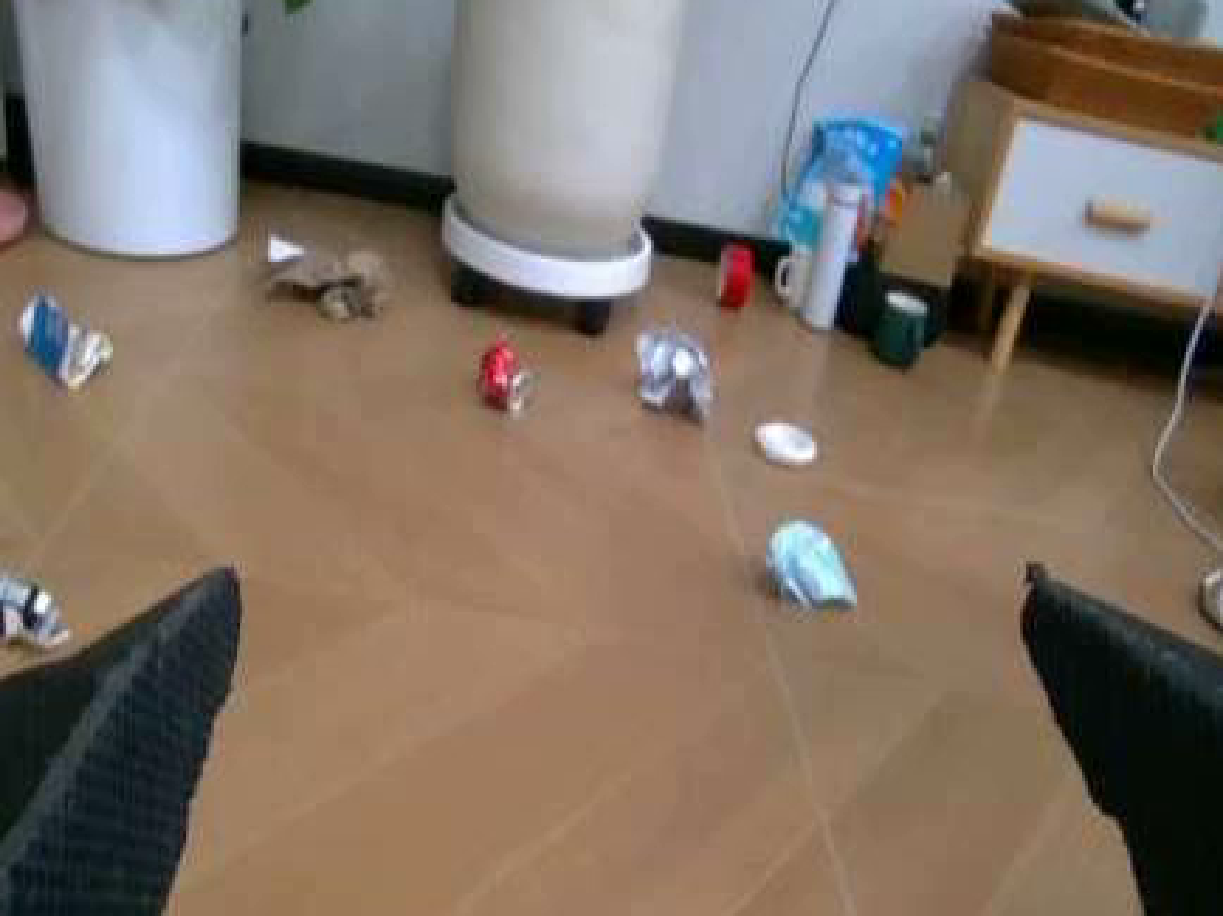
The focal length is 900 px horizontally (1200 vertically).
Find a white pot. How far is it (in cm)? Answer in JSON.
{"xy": [131, 54], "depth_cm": 143.1}
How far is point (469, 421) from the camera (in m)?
1.31
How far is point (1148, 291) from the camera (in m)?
1.74
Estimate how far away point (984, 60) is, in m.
1.89
